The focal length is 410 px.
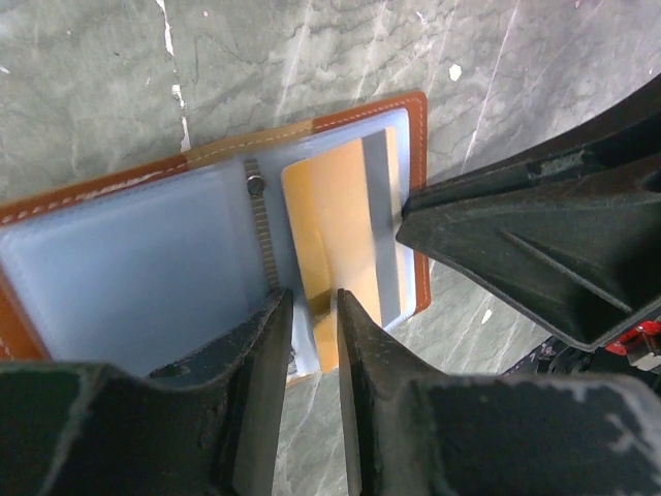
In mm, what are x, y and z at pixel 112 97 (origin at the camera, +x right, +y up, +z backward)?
(-54, 38, -100)

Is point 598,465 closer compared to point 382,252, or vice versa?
point 598,465

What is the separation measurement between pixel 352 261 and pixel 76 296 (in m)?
0.09

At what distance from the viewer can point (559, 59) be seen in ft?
0.70

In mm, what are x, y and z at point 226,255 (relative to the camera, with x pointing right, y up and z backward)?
(-33, -2, -129)

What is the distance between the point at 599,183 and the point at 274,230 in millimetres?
101

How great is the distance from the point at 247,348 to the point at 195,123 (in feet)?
0.22

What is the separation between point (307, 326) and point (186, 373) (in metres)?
0.09

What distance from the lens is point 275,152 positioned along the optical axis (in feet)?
0.42

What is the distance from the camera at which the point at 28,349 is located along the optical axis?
10.4cm

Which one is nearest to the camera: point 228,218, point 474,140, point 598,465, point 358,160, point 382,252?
point 598,465

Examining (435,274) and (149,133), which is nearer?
(149,133)

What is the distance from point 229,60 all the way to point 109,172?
45mm

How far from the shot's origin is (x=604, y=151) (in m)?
0.13

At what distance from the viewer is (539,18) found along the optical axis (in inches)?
7.52

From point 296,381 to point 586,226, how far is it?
4.94 inches

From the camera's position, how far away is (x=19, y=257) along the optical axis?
9.6 centimetres

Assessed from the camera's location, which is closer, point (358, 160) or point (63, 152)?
point (63, 152)

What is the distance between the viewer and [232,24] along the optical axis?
0.11m

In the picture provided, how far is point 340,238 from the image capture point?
15.2cm

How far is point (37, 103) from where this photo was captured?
9.2 centimetres

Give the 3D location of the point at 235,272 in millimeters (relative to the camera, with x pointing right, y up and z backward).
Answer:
(-31, -7, -133)

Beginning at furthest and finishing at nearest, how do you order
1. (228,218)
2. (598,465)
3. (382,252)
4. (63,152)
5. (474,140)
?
(474,140), (382,252), (228,218), (63,152), (598,465)
